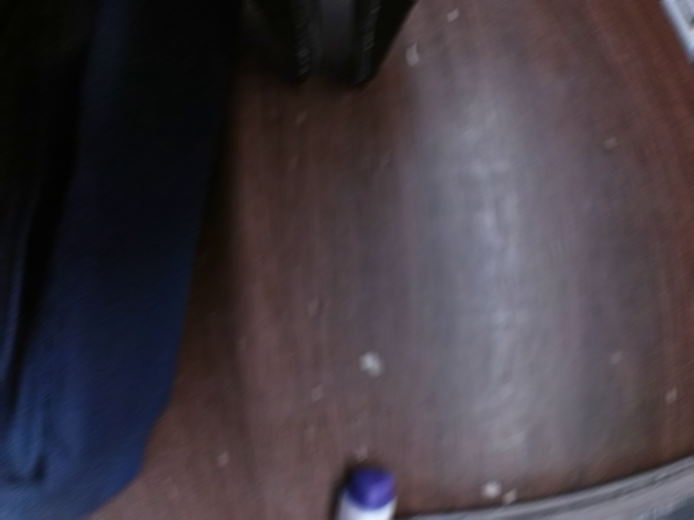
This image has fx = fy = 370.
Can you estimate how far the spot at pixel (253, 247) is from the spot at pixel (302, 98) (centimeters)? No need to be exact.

4 centimetres.

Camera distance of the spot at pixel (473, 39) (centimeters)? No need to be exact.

9 centimetres.

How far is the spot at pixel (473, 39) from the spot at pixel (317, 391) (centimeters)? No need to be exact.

11 centimetres.

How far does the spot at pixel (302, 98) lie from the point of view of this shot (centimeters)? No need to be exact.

9 centimetres.

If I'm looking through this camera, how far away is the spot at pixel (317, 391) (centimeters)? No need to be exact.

9 centimetres.

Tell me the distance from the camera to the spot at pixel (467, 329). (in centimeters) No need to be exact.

9 centimetres.

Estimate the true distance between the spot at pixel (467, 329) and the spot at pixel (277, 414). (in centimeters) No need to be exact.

5 centimetres.

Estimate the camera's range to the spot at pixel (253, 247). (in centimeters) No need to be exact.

9 centimetres.

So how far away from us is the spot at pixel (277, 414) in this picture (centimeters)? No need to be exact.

9 centimetres.

